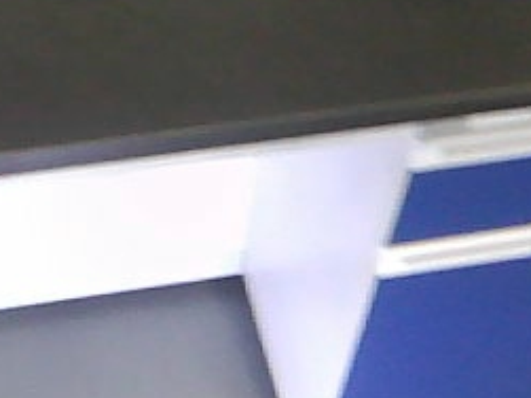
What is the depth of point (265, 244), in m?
1.418
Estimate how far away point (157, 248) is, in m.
1.403
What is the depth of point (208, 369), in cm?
147.2
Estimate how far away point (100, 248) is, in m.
1.384
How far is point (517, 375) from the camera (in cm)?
108.2
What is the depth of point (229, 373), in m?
1.462
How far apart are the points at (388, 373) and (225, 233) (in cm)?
41.5
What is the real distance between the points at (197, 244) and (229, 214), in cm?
6.9
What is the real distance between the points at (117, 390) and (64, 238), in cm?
24.4
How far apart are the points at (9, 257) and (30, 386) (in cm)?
20.3
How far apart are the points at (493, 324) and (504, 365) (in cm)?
9.3
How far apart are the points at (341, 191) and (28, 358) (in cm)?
60.0
